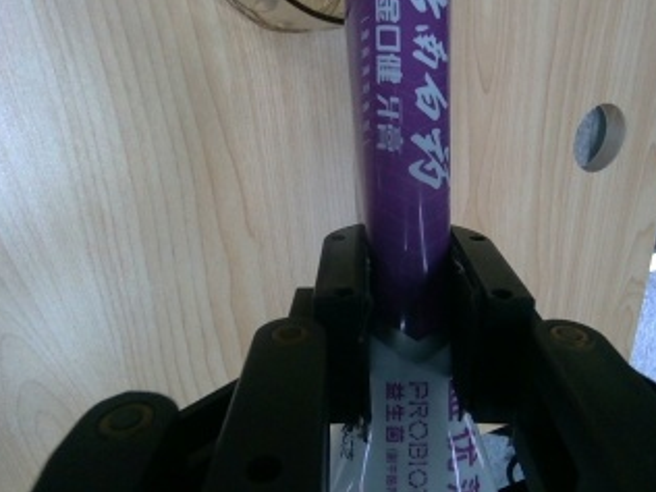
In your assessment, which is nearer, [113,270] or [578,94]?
[113,270]

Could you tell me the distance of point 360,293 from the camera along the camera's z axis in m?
0.08

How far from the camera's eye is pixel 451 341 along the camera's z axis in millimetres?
89

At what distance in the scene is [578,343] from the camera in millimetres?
67

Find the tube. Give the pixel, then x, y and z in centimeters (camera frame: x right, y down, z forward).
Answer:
(401, 152), at (1.4, -1.7, 8.3)

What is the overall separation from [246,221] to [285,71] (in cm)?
8.4

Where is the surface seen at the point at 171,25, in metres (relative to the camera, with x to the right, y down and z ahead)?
(-0.073, -0.103, 0.215)

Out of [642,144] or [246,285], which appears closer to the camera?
[246,285]

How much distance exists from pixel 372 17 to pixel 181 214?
0.19m

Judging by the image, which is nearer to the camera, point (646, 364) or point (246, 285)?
point (246, 285)

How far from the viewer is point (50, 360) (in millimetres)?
252

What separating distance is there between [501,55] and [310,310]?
0.833 ft

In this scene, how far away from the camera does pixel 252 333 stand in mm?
285

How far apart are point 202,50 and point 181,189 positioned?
7.0 centimetres

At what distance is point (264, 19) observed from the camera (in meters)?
0.21

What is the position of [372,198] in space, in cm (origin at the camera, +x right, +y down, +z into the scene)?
(0.9, -0.9, 8.8)

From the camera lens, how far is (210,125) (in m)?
0.23

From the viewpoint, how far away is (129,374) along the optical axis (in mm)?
270
